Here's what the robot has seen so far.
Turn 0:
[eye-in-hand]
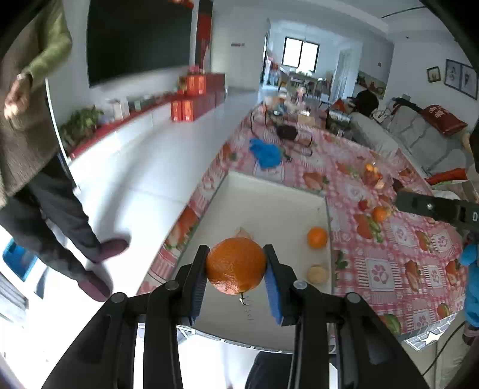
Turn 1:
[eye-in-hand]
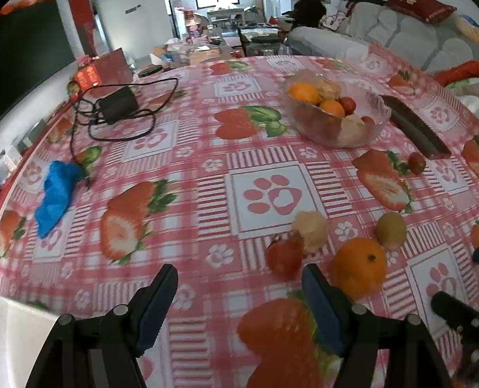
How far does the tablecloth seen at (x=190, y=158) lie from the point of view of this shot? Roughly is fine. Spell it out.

Twenty-one centimetres.

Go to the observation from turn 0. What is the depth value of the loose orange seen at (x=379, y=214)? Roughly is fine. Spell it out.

Thirty-four centimetres.

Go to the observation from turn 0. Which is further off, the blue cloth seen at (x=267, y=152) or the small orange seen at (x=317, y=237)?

The blue cloth.

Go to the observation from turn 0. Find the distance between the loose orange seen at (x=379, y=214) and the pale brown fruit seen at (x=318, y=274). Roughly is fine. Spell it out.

Twenty-six centimetres.

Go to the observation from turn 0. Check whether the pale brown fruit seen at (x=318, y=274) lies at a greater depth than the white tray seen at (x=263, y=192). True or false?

False.

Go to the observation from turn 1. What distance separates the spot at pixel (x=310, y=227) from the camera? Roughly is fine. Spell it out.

Thirteen centimetres.

